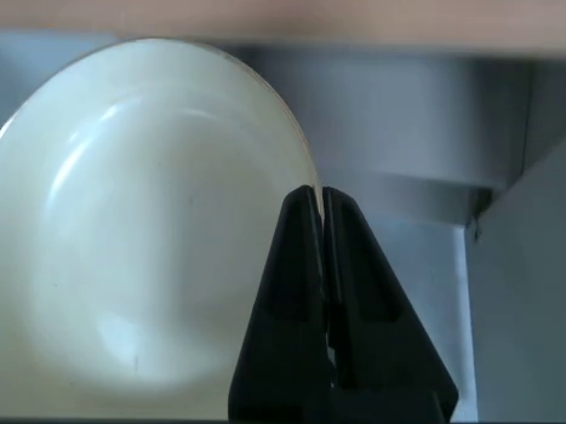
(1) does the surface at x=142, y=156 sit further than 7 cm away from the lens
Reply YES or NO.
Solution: YES
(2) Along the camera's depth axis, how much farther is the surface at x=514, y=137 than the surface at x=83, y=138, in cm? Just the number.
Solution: 32.2
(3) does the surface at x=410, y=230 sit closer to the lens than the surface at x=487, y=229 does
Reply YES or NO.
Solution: NO
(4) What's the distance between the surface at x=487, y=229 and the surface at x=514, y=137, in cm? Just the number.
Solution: 12.5
